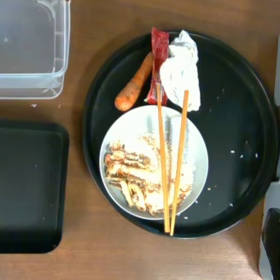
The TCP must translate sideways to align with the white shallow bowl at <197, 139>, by 0.115 m right.
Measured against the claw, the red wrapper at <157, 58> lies right.
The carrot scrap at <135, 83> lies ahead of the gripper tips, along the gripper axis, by 0.378 m.
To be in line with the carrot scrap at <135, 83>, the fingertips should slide 0.006 m right.
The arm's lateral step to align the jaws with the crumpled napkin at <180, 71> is 0.086 m right.
